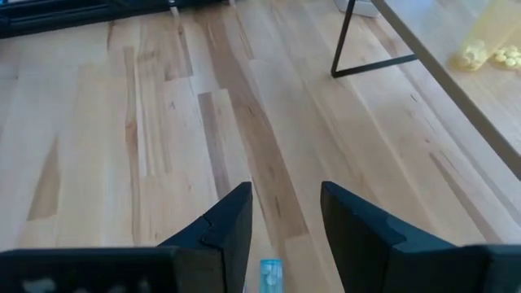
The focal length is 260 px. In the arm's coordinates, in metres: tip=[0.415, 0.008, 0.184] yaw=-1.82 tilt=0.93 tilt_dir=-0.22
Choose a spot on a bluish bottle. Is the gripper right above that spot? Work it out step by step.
Bluish bottle: pixel (269, 273)
Going straight down, the gripper lands at: (282, 262)
Offset right in the image ≈ -0.013 m
Offset up in the image ≈ -0.010 m
Image right, in the arm's axes = (cos(yaw), sin(yaw)) = (cos(-1.82), sin(-1.82)) = (-0.247, -0.969)
Image up, in the arm's axes = (-sin(yaw), cos(yaw)) = (0.969, -0.247)
Move = offset right × image right + offset up × image up = -0.013 × (-0.247, -0.969) + (-0.010) × (0.969, -0.247) = (-0.006, 0.015) m
Goal = tip + move = (0.415, 0.008) + (-0.006, 0.015) = (0.409, 0.023) m
Length of the move = √((-0.006)² + 0.015²) = 0.016 m
Lined up (within 0.02 m)? 0.016 < 0.02, so yes
